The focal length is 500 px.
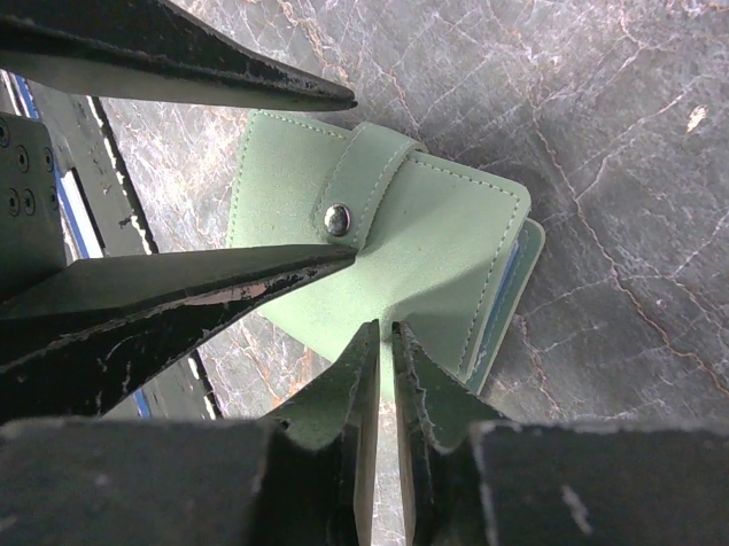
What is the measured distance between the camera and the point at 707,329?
116 millimetres

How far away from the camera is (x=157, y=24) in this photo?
3.67 inches

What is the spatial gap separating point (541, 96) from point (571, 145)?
0.016m

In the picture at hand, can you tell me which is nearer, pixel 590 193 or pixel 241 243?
pixel 590 193

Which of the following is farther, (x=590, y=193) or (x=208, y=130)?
(x=208, y=130)

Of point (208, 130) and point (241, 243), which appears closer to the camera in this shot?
point (241, 243)

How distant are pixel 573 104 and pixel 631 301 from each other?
0.176ft

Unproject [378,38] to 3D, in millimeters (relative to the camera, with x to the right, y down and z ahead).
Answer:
(5, -76, 161)

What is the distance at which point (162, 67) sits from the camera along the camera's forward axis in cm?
9.5

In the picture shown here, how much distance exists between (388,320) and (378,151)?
0.050 m

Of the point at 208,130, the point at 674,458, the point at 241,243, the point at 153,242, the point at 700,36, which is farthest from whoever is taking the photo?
the point at 153,242

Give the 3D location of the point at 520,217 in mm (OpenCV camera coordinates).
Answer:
(40, -14, 126)

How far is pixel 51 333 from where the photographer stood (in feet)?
0.276

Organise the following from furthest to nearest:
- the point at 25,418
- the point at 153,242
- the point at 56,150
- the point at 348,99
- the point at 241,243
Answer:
the point at 56,150 → the point at 153,242 → the point at 241,243 → the point at 348,99 → the point at 25,418

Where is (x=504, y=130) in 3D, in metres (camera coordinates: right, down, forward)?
(0.040, -0.041, 0.140)

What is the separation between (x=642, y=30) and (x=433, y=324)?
0.091 m

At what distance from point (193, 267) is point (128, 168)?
171 mm

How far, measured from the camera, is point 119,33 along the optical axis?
8.7 centimetres

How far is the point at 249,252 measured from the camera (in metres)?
0.139

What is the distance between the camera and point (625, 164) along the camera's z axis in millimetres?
122

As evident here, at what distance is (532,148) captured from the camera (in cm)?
13.6

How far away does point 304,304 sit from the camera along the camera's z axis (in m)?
0.169
